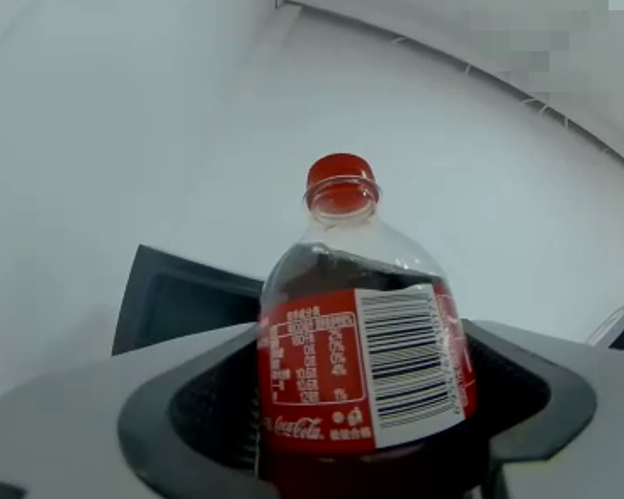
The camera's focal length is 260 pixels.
Q1. Need the farther of the point at (363, 232) and the point at (485, 7) from the camera.
A1. The point at (485, 7), I'd say.

Q2. Does the point at (247, 169) or the point at (391, 315) sit farther from the camera?
A2. The point at (247, 169) is more distant.

Q3. camera to the point at (279, 97) distance pls
A3. The point at (279, 97) sits about 47.5 inches away.

Q4. Is distance camera to the point at (330, 205) smaller than 7 inches? True or false?
A4. true

Q5. Where along the depth axis is the point at (425, 353), counting from the camera?
A5. The camera is 3.0 inches from the point at (425, 353).

